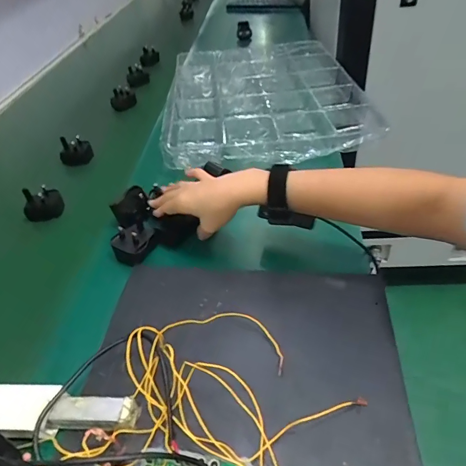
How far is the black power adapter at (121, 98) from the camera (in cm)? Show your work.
Opposite edges: (110, 100), (136, 100)
Physical size ≈ 5.8 cm
Apparent size = 136 - 110 = 26 px
Focal length ≈ 390 px
Depth = focal length · physical size / apparent size = 390 · 5.8 / 26 = 87.0 cm
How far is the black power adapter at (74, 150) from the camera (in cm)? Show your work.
Opposite edges: (59, 153), (93, 153)
Physical size ≈ 6.1 cm
Apparent size = 93 - 59 = 34 px
Depth = focal length · physical size / apparent size = 390 · 6.1 / 34 = 70.0 cm
